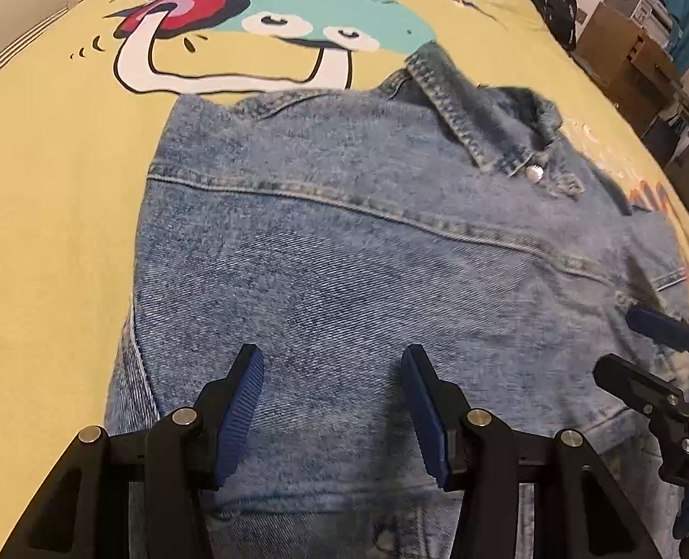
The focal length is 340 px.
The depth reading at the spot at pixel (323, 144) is 0.20 m.
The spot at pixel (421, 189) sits 0.18 m from the camera.
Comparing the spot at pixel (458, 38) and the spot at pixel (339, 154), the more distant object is the spot at pixel (458, 38).
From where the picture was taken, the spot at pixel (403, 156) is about 0.19 m away.
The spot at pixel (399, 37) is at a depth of 0.34 m.
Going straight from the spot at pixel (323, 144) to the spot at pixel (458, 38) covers 0.41 m.
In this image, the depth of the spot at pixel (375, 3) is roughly 0.42 m.
